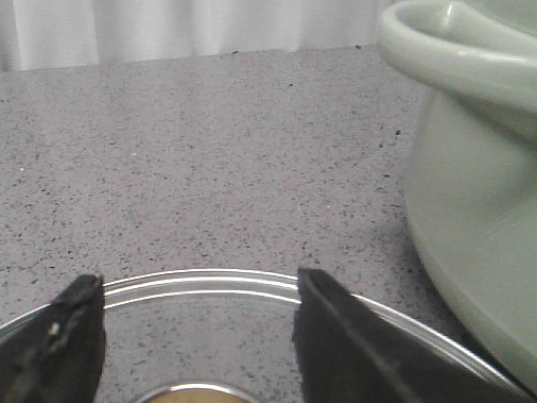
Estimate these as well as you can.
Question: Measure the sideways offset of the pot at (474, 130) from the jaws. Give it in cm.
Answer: Something like 8.7 cm right.

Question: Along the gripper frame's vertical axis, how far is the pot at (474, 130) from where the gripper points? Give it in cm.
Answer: It's 3.0 cm up.

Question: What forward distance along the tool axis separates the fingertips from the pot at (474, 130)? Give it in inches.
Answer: The pot at (474, 130): 2.4 in.

